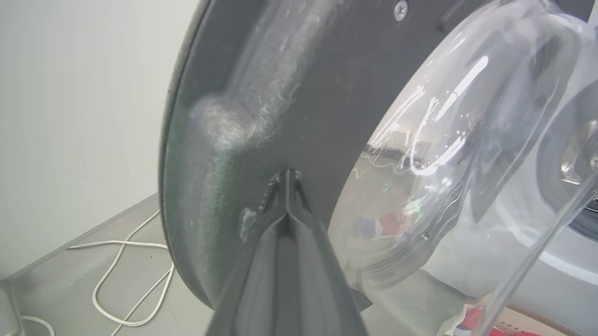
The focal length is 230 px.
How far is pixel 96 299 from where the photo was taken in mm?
583

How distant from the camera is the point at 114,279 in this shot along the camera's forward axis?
2.067 ft

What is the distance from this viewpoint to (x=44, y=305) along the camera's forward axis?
0.56 metres

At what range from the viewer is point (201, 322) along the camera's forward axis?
542mm

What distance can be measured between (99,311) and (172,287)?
177 millimetres

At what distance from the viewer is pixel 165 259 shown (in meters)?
0.68

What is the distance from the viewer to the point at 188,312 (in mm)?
565

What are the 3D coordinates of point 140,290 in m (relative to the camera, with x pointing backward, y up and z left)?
(-0.608, -0.345, 0.421)

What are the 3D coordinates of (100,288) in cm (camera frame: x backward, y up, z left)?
(-60.8, -34.6, 53.8)

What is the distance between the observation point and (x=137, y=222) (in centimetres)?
79.5

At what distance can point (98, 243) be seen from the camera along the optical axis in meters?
0.72

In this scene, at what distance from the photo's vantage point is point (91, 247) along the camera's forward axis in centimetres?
71.1

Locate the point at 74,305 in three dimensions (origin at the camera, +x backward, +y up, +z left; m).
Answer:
(-0.569, -0.375, 0.581)
